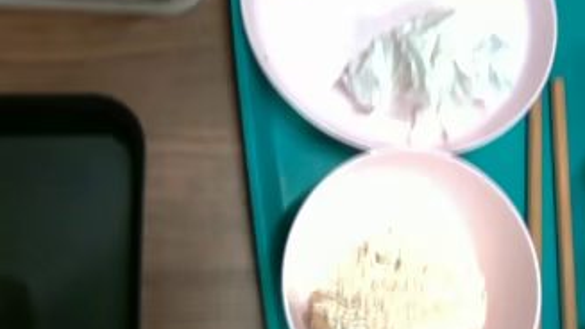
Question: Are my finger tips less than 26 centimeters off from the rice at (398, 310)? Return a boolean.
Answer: True

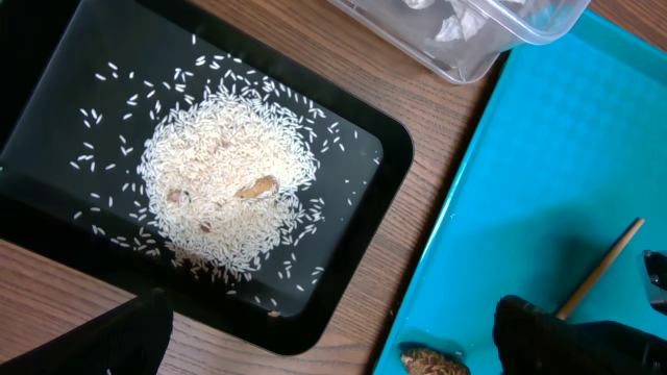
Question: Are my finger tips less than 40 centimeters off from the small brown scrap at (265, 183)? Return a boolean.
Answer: True

